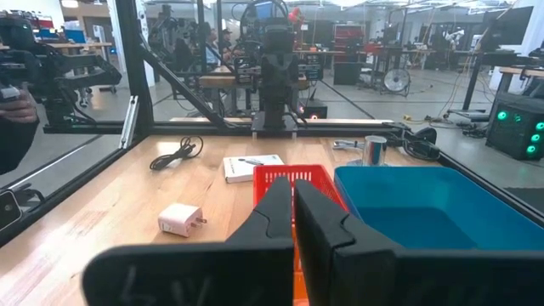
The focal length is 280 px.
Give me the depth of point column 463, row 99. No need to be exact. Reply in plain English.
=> Point column 463, row 99 appears at a camera distance of 4.24m.
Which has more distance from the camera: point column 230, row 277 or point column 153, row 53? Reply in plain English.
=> Ranking point column 153, row 53 and point column 230, row 277 by depth, the farther comes out as point column 153, row 53.
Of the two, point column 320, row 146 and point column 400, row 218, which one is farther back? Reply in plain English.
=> Checking point column 320, row 146 against point column 400, row 218, the farther from the camera turns out to be point column 320, row 146.
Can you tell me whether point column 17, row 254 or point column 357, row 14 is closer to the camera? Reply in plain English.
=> Between point column 357, row 14 and point column 17, row 254, the nearer to the camera turns out to be point column 17, row 254.
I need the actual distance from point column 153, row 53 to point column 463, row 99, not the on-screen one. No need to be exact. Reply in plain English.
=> The actual distance between point column 153, row 53 and point column 463, row 99 is close to 4.86m.
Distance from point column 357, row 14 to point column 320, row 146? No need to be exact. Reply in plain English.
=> A straight line from point column 320, row 146 to point column 357, row 14 would be 4.24m long.
